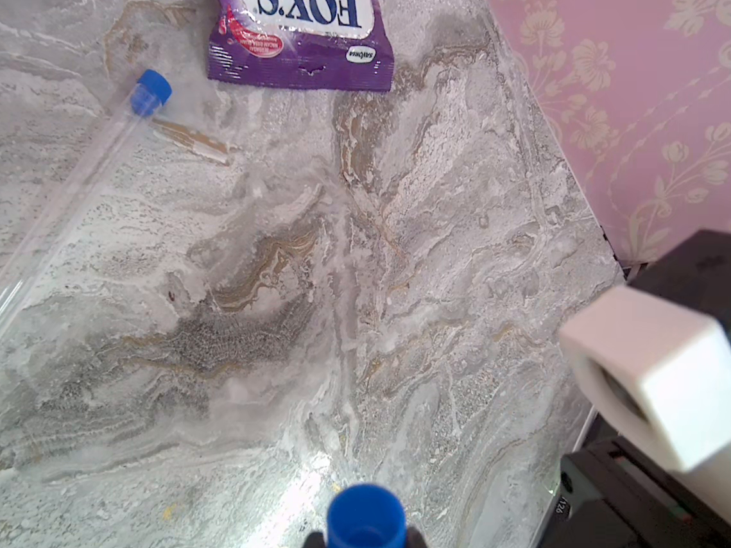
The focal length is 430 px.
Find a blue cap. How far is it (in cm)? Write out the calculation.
Position in the image: (367, 511)
Edge pixels: (327, 536), (404, 536)
Size in pixels = 404 - 327 = 77 px
Physical size ≈ 1.5 cm
Depth = focal length × physical size / size in pixels = 430 × 1.5 / 77 = 8.4 cm
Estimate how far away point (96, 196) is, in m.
0.222
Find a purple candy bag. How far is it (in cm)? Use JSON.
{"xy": [299, 34], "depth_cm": 26.7}
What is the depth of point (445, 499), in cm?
33.1
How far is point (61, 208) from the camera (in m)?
0.212
